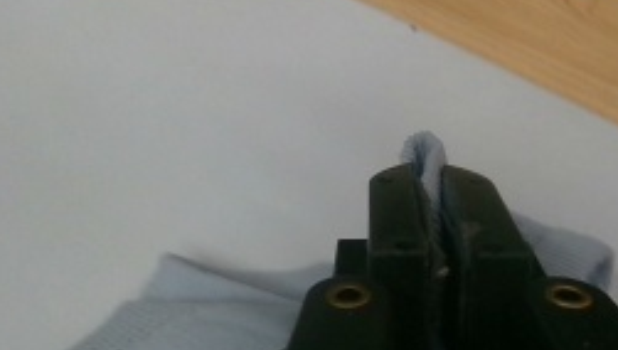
From this vantage point, how far off is the wood strip near 614,25? A rough figure will do. Say it as you would aloud.
twenty-three centimetres
Measure the spot at 1,109 to the spot at 513,30, straight line. A rough figure will do. Say it as you would aloud.
twenty-two centimetres
Estimate depth: the spot at 316,311. A rough figure will do. Say it as you would aloud.
seven centimetres
Would you say the spot at 198,166 or the spot at 466,269 is farther from the camera?
the spot at 198,166
